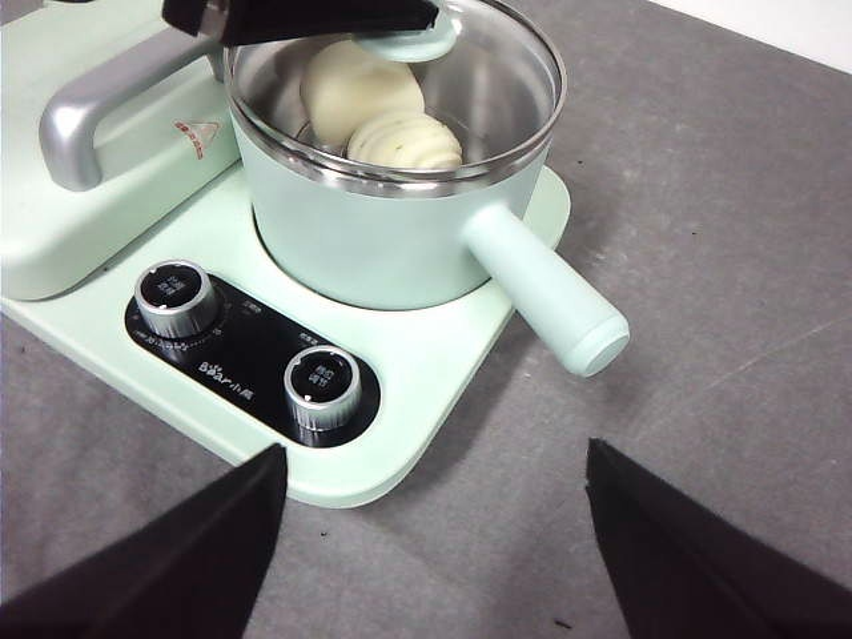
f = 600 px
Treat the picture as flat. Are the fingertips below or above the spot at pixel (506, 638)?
In the picture, the fingertips are above the spot at pixel (506, 638).
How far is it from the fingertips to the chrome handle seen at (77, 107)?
Measured at the fingertips, my distance to the chrome handle seen at (77, 107) is 9.9 inches.
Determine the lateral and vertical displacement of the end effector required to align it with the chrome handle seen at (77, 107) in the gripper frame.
The sideways and vertical offset from the gripper's axis to the chrome handle seen at (77, 107) is 6.3 inches to the left and 2.5 inches up.
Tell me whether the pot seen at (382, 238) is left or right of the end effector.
The side of the gripper that the pot seen at (382, 238) is on is the left.
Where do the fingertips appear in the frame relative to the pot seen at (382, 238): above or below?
In the frame, the fingertips are below the pot seen at (382, 238).
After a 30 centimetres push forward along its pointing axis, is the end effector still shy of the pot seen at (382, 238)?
Nope.
